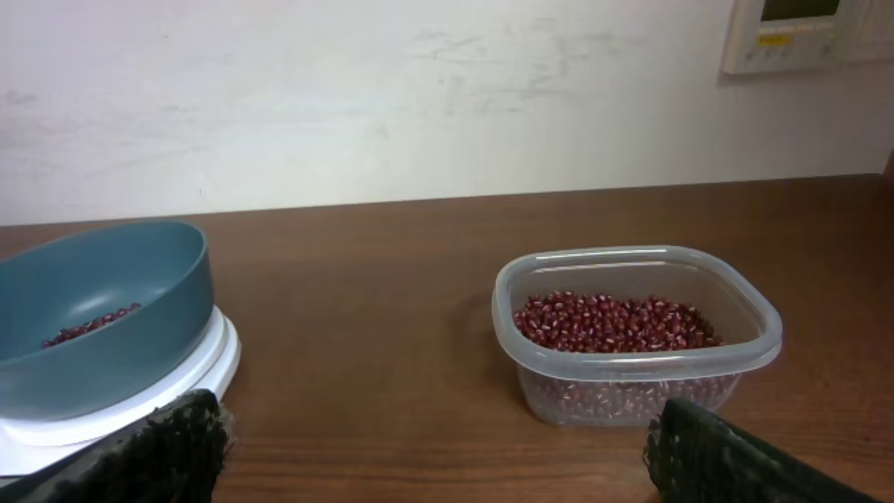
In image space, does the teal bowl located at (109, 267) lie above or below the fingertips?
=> Above.
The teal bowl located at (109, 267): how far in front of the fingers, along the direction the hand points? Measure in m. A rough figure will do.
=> ~0.25 m.
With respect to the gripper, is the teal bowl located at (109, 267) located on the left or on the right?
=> Left.
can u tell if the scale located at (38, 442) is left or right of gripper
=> Left.
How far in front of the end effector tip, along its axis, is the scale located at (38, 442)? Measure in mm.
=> ~125 mm.
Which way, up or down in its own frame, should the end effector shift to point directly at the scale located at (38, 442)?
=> Down.
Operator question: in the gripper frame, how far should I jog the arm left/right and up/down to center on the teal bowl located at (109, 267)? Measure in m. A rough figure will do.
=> Left by 0.27 m and down by 0.09 m.
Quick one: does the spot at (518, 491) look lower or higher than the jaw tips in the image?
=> Lower.
